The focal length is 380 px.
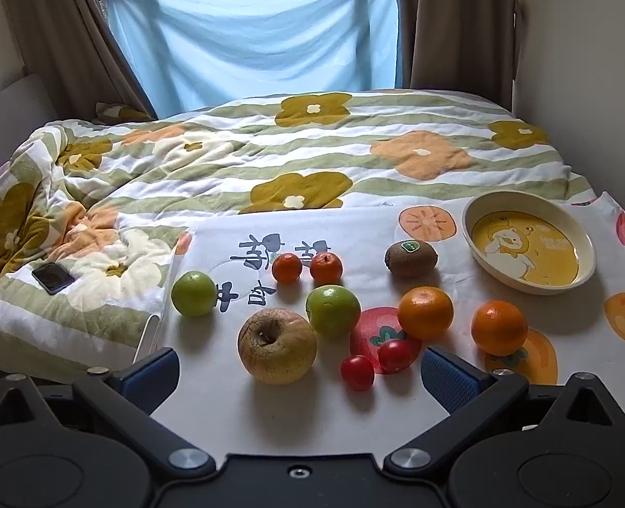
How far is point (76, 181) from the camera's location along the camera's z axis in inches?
39.22

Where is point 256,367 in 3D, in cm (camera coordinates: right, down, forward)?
(-4.9, 10.1, 32.2)

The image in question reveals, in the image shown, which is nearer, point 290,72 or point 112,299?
point 112,299

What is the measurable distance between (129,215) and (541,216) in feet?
3.19

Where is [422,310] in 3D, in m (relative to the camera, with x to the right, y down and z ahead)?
(0.109, 0.055, 0.359)

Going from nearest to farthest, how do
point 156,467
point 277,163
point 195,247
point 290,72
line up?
point 156,467 < point 195,247 < point 277,163 < point 290,72

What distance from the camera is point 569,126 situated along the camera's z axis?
109.1 cm

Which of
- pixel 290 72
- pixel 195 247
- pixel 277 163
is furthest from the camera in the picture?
pixel 290 72

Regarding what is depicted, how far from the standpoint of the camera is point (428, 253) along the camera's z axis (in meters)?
0.43

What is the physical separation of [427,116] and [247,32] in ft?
2.94

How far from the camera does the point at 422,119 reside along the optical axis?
118.2cm

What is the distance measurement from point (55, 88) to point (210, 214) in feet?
4.15

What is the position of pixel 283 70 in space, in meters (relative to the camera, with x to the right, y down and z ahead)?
(-0.127, -0.847, 1.593)

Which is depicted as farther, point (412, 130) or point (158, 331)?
point (412, 130)

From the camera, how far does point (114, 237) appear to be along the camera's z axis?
0.90 meters

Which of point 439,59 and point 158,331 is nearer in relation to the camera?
point 158,331

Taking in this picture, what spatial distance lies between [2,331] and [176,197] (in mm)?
597

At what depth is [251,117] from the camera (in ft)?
4.33

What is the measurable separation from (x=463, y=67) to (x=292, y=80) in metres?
0.79

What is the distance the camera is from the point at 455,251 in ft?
1.55

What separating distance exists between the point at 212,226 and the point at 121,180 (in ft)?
2.35

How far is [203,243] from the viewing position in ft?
1.72

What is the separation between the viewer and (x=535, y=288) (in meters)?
0.37
